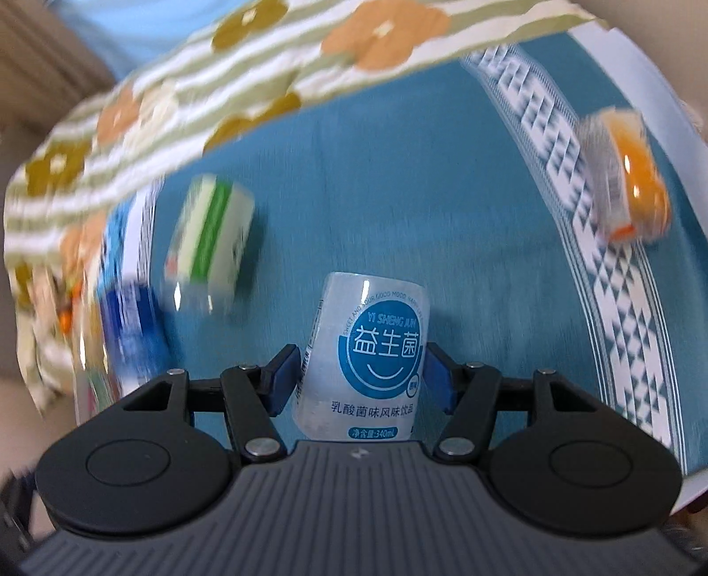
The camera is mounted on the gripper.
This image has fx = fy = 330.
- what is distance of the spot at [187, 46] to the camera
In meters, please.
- 0.781 meters
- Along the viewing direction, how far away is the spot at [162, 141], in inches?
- 27.9 inches
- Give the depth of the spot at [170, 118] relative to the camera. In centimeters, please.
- 71.6 centimeters
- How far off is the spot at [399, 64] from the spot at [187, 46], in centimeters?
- 77.5 centimeters
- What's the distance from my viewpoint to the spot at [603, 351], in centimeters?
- 17.9 centimeters
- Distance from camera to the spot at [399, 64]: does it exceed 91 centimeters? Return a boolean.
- false
